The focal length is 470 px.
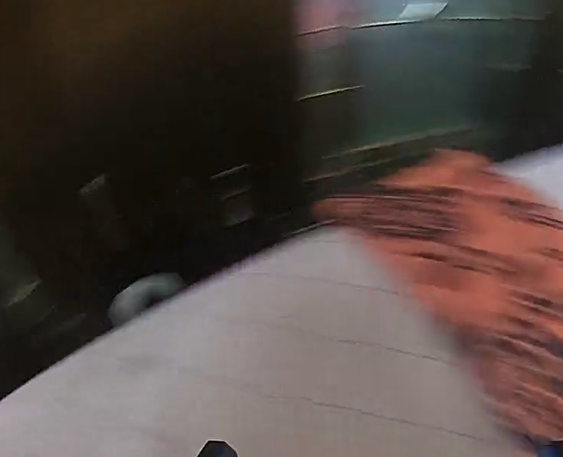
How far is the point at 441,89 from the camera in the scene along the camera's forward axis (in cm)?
63.1

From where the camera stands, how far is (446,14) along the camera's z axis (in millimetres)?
552

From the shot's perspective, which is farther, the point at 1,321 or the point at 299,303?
the point at 1,321

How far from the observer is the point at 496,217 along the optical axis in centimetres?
27.0

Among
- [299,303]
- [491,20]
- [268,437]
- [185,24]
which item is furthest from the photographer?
[491,20]

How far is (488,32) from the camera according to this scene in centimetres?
58.7

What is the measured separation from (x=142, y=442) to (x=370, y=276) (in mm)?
147

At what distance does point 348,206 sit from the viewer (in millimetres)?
301

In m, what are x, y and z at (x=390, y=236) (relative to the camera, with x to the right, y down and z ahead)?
(0.064, 0.004, 0.274)

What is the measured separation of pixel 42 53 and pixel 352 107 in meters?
0.389

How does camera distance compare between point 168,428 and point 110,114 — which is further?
point 110,114

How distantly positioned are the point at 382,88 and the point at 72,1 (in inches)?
15.78

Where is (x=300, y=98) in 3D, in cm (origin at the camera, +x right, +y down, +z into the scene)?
(1.8, -16.1, 56.7)

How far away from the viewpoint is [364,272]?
256 millimetres

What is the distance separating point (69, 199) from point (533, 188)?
1.606 feet

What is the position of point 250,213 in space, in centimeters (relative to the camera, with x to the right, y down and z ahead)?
(-4.3, -2.1, 65.2)

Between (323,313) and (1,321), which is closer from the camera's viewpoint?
(323,313)

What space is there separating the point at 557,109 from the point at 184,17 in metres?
0.632

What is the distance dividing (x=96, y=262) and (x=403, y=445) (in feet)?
1.700

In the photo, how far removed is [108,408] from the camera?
0.710 feet

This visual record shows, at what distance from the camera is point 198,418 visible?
8.01 inches

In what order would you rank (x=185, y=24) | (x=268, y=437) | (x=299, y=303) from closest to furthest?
(x=268, y=437)
(x=299, y=303)
(x=185, y=24)

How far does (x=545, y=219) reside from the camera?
26.8cm
